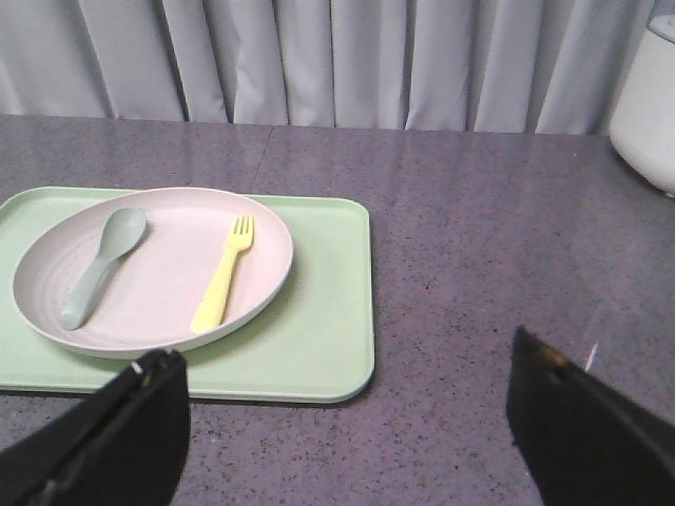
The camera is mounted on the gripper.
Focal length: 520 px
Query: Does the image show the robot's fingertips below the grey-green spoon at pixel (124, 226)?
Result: yes
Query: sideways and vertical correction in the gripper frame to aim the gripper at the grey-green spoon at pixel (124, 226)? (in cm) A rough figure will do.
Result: 21 centimeters left, 9 centimeters down
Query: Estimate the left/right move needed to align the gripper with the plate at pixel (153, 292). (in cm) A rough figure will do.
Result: 16 centimeters left
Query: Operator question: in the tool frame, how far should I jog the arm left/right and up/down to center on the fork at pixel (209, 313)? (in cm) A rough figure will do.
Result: 11 centimeters left, 13 centimeters down
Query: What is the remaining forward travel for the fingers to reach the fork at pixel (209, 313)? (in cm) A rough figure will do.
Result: 27 centimeters
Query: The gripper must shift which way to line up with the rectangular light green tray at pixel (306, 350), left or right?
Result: left
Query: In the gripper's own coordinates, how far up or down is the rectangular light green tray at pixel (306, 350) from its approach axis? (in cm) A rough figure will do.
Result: 14 centimeters down
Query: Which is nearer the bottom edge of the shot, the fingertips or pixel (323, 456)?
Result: pixel (323, 456)
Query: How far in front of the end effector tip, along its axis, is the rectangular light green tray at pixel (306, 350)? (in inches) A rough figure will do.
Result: 9 inches
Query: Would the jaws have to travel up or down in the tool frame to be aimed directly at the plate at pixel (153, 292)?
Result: down
